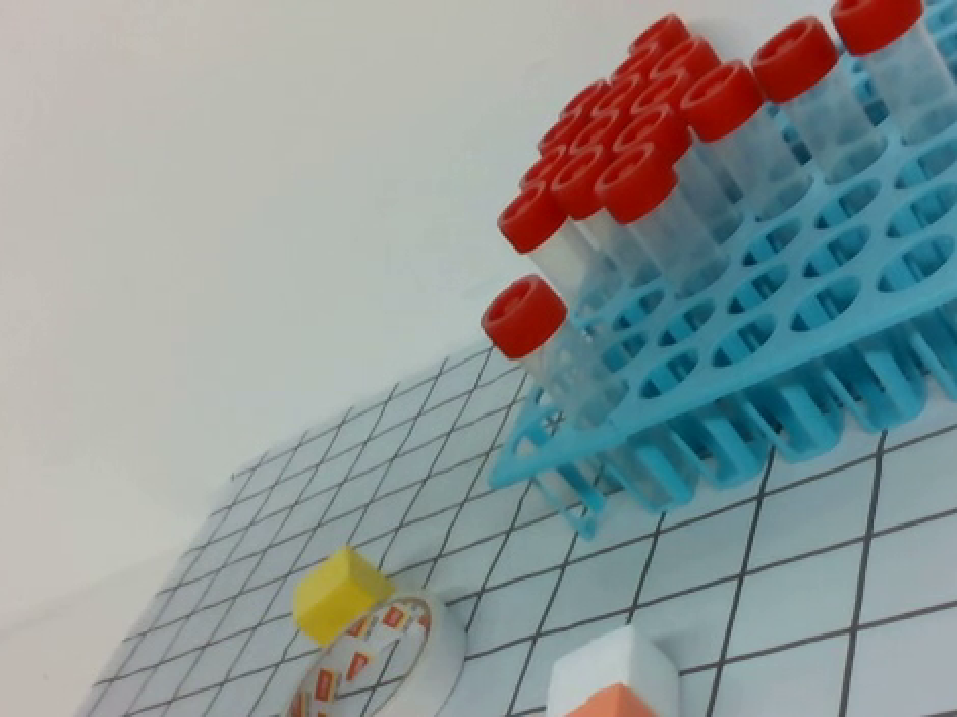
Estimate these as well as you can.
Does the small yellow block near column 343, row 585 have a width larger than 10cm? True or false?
False.
